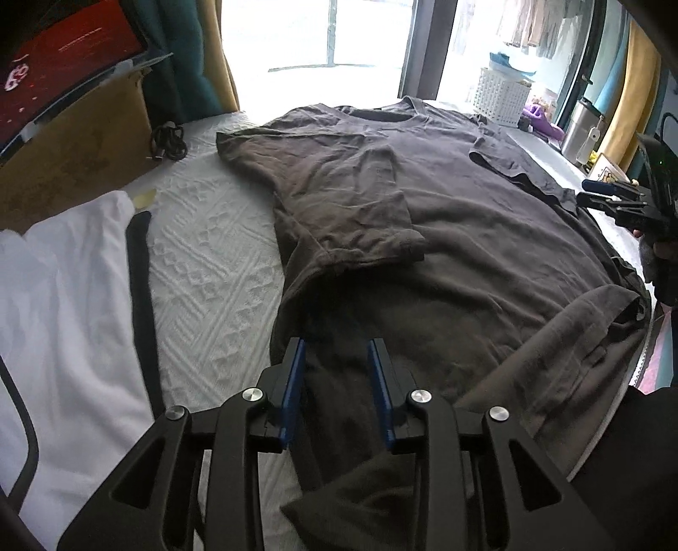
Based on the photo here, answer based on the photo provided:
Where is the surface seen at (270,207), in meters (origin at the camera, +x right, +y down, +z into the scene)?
(-0.056, -0.061, 0.205)

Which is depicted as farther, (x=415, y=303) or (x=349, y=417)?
(x=415, y=303)

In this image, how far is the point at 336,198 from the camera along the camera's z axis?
199 mm

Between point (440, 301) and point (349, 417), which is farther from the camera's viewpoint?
point (440, 301)

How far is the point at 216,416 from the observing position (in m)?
0.07

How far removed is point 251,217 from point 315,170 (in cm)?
7.5

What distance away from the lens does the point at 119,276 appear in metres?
0.12

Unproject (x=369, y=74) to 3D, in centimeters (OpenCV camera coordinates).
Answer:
(24.0, -151.7, 146.0)

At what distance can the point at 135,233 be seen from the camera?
0.16 m

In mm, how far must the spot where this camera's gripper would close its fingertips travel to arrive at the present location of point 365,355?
19

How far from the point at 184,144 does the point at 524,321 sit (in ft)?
1.34

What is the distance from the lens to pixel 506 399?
118 millimetres

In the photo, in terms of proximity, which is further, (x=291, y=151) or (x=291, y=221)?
(x=291, y=151)

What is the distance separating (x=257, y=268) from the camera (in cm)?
17.1

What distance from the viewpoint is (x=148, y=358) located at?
0.386ft

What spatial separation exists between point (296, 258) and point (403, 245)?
0.230 feet

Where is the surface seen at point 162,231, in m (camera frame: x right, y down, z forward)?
(-0.149, -0.042, 0.183)

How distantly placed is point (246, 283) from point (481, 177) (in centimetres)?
27.8

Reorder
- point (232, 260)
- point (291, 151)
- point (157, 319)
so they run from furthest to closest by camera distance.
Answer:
point (291, 151) > point (232, 260) > point (157, 319)

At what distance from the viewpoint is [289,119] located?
0.29 meters

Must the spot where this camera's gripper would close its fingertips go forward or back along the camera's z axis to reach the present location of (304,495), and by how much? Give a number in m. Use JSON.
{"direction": "back", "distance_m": 0.041}

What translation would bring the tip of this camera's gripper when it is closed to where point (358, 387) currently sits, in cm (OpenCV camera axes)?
(1.2, 2.2, -0.1)

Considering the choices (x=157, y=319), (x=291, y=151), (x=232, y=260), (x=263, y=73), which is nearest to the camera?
(x=157, y=319)

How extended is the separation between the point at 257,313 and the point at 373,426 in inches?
3.72

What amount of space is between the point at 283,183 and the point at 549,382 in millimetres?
258

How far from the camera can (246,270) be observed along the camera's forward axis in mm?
170

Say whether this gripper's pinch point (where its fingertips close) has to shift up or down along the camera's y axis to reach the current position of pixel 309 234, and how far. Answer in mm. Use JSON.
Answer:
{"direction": "up", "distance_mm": 65}
